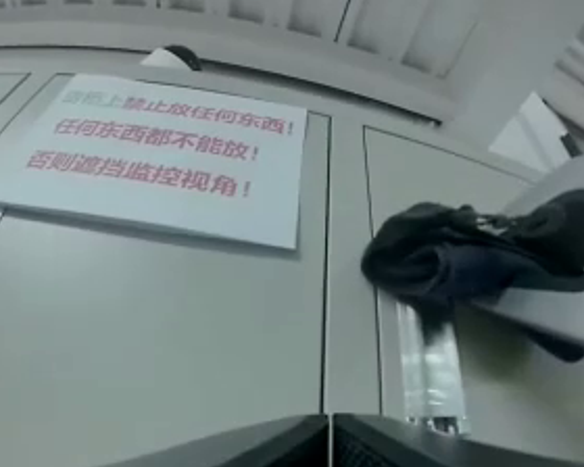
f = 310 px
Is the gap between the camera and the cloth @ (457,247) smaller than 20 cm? Yes
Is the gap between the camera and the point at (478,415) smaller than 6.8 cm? No
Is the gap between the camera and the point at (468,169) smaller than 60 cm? Yes
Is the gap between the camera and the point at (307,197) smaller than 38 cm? Yes
